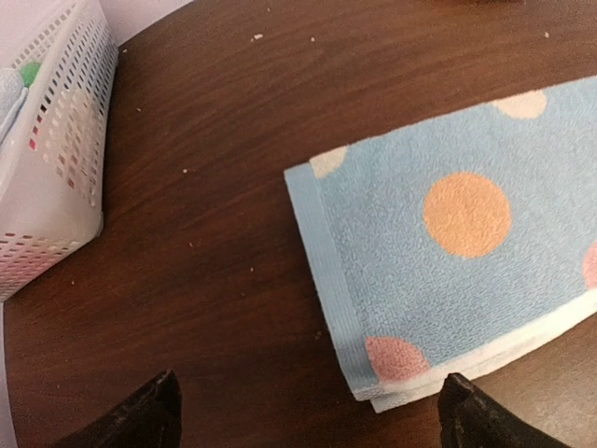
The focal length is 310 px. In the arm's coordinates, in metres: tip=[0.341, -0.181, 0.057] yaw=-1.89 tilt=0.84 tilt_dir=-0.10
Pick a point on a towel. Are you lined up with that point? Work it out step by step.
Towel: at (449, 226)
Spot straight below the gripper: (334, 383)
Offset right in the picture ≈ 0.059 m
Offset up in the picture ≈ 0.069 m
Picture right, in the arm's axes = (cos(yaw), sin(yaw)) = (cos(-1.89), sin(-1.89)) = (-0.314, -0.949)
Picture up, in the arm's axes = (-sin(yaw), cos(yaw)) = (0.949, -0.314)
Move = offset right * picture right + offset up * picture up = 0.059 * (-0.314, -0.949) + 0.069 * (0.949, -0.314) = (0.047, -0.078) m
Target = tip + move = (0.341, -0.181) + (0.047, -0.078) = (0.388, -0.259) m
Distance to move = sqrt(0.047^2 + (-0.078)^2) = 0.091 m
Lined up (within 0.02 m)? 0.091 >= 0.02, so no
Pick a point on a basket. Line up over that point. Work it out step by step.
Basket: at (52, 147)
Spot straight below the gripper: (334, 383)
Offset right in the picture ≈ -0.156 m
Offset up in the picture ≈ 0.118 m
Picture right, in the arm's axes = (cos(yaw), sin(yaw)) = (cos(-1.89), sin(-1.89)) = (-0.314, -0.949)
Picture up, in the arm's axes = (-sin(yaw), cos(yaw)) = (0.949, -0.314)
Move = offset right * picture right + offset up * picture up = -0.156 * (-0.314, -0.949) + 0.118 * (0.949, -0.314) = (0.161, 0.111) m
Target = tip + move = (0.341, -0.181) + (0.161, 0.111) = (0.502, -0.070) m
Distance to move = sqrt(0.161^2 + 0.111^2) = 0.196 m
Lined up before the move (within 0.02 m)? 0.196 >= 0.02, so no
